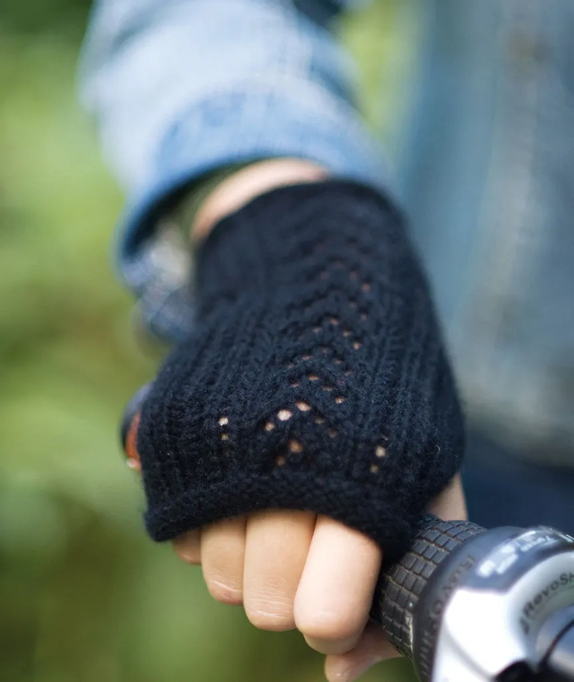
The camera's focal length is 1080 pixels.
Operator: What's the camera's distance to the knitted glove at pixel (303,374) in m? Number only.
Robot: 0.29
Operator: Estimate the distance that separates the knitted glove at pixel (303,374) and the bicycle handlebar grip at pixel (414,581). In m, please. Number only.
Robot: 0.06
Operator: how far is it the spot at (304,206) to the spot at (218,361)
In m, please. Number only.
Robot: 0.08
Operator: How far are the spot at (222,459) and the spot at (410,443) from each other in m? Number only.
Robot: 0.05
